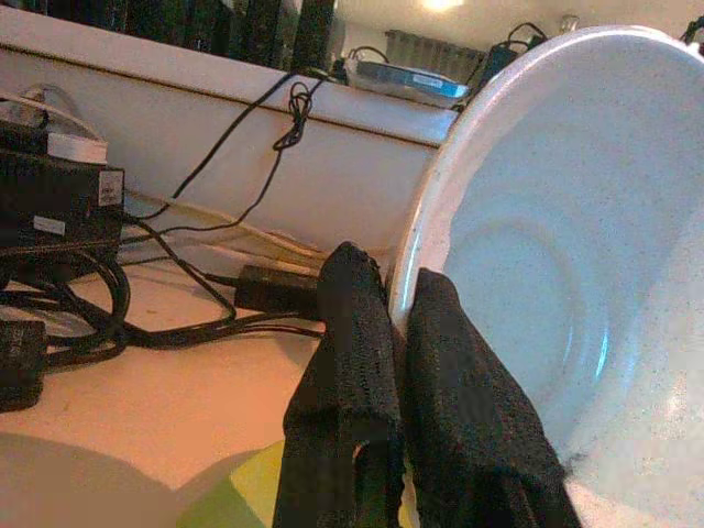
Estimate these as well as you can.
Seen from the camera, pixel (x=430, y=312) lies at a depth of 76mm.
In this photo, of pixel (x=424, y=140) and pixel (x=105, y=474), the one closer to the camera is pixel (x=105, y=474).
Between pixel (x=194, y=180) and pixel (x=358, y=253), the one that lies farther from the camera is pixel (x=194, y=180).
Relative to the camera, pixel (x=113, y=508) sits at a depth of 205mm.
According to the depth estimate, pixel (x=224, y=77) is 455mm from the camera.
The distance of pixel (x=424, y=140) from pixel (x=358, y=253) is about 408mm.
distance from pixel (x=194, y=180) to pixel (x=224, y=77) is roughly 115mm
